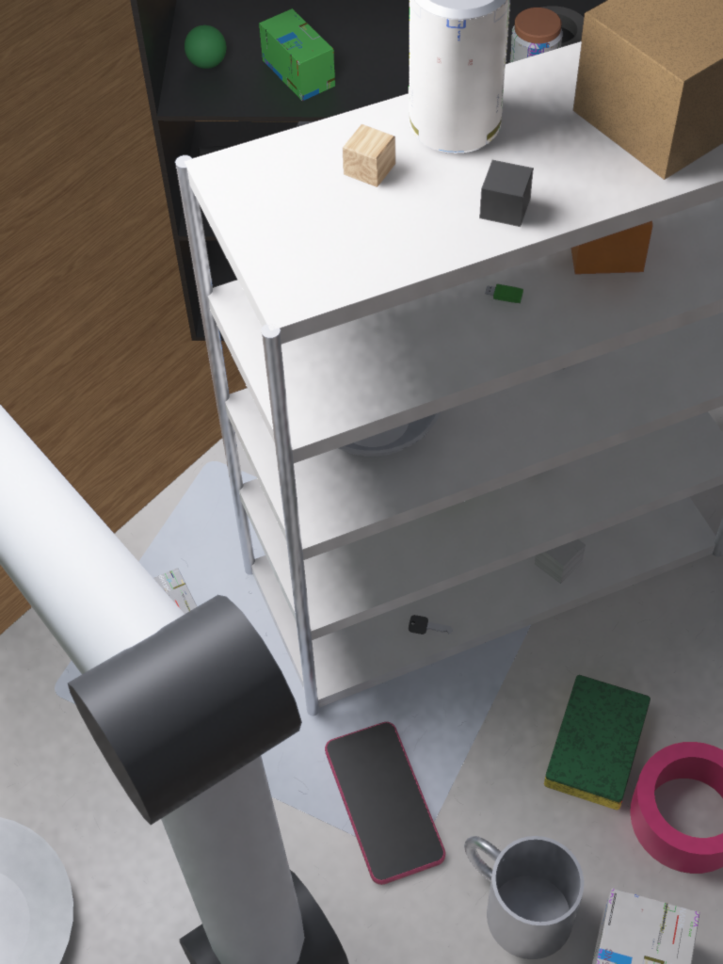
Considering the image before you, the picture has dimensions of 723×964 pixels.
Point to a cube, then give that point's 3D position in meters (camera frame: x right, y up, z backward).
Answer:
(369, 155), at (0.005, 0.223, -0.990)

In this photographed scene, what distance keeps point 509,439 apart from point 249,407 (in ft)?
0.736

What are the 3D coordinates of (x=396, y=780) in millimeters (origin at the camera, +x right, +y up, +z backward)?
(33, -277, -1344)

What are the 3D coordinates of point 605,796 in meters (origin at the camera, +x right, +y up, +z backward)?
(0.221, -0.286, -1.315)

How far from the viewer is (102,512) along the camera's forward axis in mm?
2502

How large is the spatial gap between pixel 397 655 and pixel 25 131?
202.6 centimetres

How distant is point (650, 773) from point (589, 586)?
21.8 cm

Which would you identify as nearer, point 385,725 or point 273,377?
point 273,377

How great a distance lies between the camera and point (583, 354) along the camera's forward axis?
3.629 feet

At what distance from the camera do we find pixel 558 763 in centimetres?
133.3

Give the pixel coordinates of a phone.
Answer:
[384,803]

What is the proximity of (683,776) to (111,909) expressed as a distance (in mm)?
535

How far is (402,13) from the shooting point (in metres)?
2.405

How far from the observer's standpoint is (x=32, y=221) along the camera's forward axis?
290.7 cm

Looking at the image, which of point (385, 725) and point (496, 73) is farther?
point (385, 725)

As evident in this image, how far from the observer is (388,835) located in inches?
51.72

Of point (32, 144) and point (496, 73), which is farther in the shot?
point (32, 144)

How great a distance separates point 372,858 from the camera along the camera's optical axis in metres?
1.302

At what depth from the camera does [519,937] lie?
1.216 m
